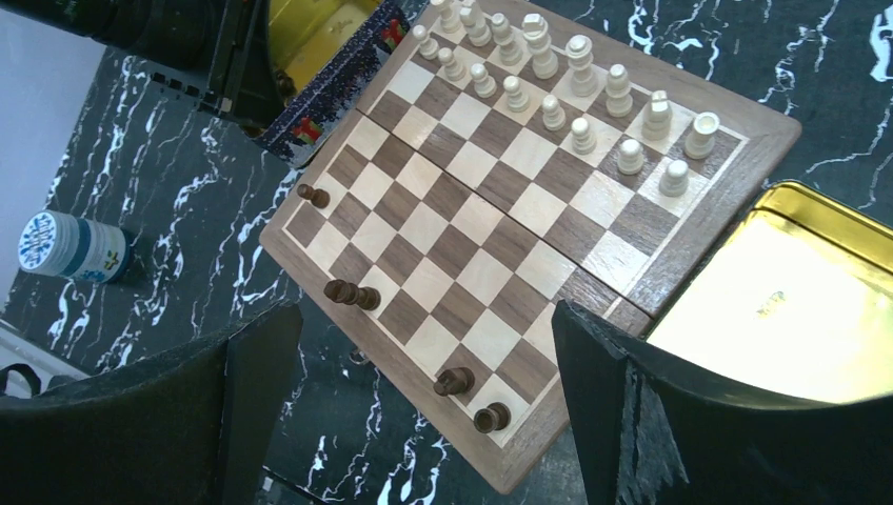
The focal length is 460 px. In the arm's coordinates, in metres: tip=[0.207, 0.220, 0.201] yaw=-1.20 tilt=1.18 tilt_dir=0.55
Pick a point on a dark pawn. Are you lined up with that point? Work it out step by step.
Dark pawn: at (317, 197)
Where the gripper would land if lowered straight down: (533, 344)
Gap right in the picture: about -0.164 m
Gap up in the picture: about 0.123 m
Picture right, in the arm's axes = (cos(yaw), sin(yaw)) = (cos(-1.20), sin(-1.20)) = (0.362, -0.932)
Picture up, in the arm's axes = (-sin(yaw), cos(yaw)) = (0.932, 0.362)
Move = gap right * picture right + gap up * picture up = -0.164 * (0.362, -0.932) + 0.123 * (0.932, 0.362) = (0.055, 0.197) m
Goal = tip + move = (0.207, 0.220) + (0.055, 0.197) = (0.262, 0.417) m
Distance to move = sqrt(0.055^2 + 0.197^2) = 0.205 m
Lined up (within 0.02 m)? 0.205 >= 0.02, so no
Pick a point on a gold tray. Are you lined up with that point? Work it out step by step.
Gold tray: at (779, 318)
Where the gripper would land if lowered straight down: (533, 344)
Gap right in the picture: about 0.140 m
Gap up in the picture: about 0.011 m
Picture right, in the arm's axes = (cos(yaw), sin(yaw)) = (cos(-1.20), sin(-1.20)) = (0.362, -0.932)
Picture up, in the arm's axes = (-sin(yaw), cos(yaw)) = (0.932, 0.362)
Move = gap right * picture right + gap up * picture up = 0.140 * (0.362, -0.932) + 0.011 * (0.932, 0.362) = (0.061, -0.126) m
Goal = tip + move = (0.207, 0.220) + (0.061, -0.126) = (0.268, 0.094) m
Distance to move = sqrt(0.061^2 + (-0.126)^2) = 0.140 m
Lined up (within 0.02 m)? 0.140 >= 0.02, so no
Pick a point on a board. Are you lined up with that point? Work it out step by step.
Board: at (488, 225)
Where the gripper would land if lowered straight down: (533, 344)
Gap right in the picture: about -0.026 m
Gap up in the picture: about 0.083 m
Picture right, in the arm's axes = (cos(yaw), sin(yaw)) = (cos(-1.20), sin(-1.20)) = (0.362, -0.932)
Picture up, in the arm's axes = (-sin(yaw), cos(yaw)) = (0.932, 0.362)
Move = gap right * picture right + gap up * picture up = -0.026 * (0.362, -0.932) + 0.083 * (0.932, 0.362) = (0.068, 0.054) m
Goal = tip + move = (0.207, 0.220) + (0.068, 0.054) = (0.275, 0.274) m
Distance to move = sqrt(0.068^2 + 0.054^2) = 0.087 m
Lined up (within 0.02 m)? 0.087 >= 0.02, so no
